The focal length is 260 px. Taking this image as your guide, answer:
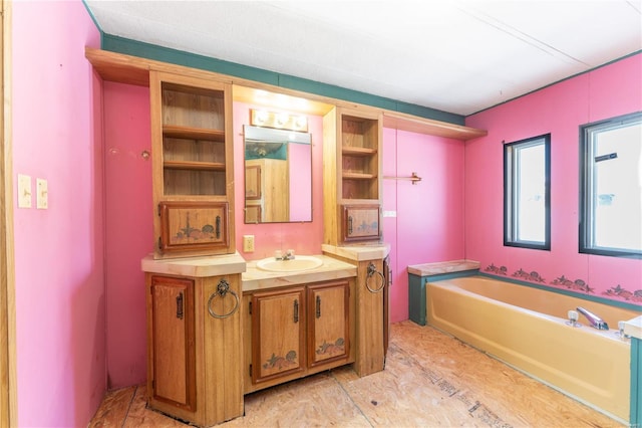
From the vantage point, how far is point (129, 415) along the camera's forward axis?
1522 millimetres

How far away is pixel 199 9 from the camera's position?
1.47m

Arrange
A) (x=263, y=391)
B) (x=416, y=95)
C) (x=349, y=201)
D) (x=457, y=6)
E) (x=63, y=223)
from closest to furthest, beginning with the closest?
(x=63, y=223) → (x=457, y=6) → (x=263, y=391) → (x=349, y=201) → (x=416, y=95)

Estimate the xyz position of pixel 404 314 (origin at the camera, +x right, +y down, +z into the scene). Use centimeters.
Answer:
(94, 113, 287)

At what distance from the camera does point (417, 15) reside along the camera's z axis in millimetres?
1514

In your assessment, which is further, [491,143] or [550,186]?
[491,143]

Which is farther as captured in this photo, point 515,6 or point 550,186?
point 550,186

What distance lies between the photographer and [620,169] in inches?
81.3

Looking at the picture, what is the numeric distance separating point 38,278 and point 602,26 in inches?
129

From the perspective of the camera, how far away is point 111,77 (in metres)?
1.66

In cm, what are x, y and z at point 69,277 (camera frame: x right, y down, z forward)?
(-123, 31, 125)

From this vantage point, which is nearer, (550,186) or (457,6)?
(457,6)

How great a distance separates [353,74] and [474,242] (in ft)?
7.82

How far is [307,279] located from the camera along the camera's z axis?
1.71 meters

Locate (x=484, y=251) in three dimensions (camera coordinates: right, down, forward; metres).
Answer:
(1.91, 0.44, 3.00)

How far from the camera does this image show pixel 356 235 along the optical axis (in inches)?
85.9

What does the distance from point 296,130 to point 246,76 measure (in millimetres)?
555

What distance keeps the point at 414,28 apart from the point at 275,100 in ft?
3.49

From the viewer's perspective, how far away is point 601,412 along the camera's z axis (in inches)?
59.7

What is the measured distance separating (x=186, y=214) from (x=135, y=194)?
48 centimetres

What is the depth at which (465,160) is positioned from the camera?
125 inches

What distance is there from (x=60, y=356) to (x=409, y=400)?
6.22ft

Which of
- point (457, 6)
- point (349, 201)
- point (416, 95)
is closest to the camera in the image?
point (457, 6)
